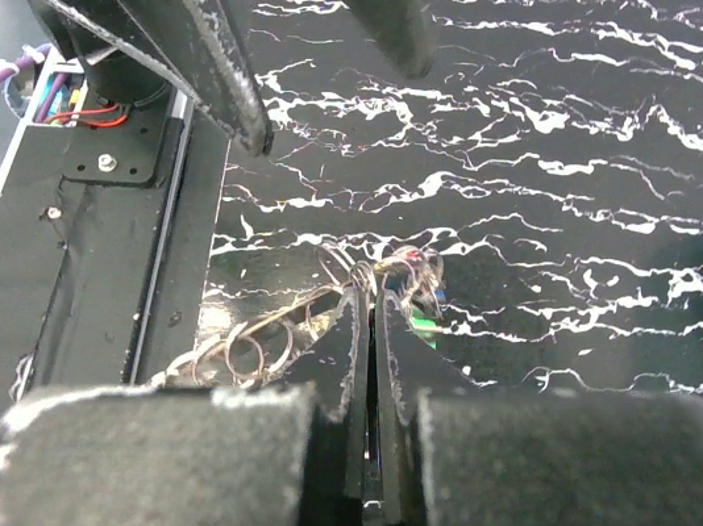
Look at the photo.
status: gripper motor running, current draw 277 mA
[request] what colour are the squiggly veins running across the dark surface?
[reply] white
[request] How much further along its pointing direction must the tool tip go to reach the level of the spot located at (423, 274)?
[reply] 0.151m.
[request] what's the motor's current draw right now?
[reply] the gripper motor is drawing 277 mA.
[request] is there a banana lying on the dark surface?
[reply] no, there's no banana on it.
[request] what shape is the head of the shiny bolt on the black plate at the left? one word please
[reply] round
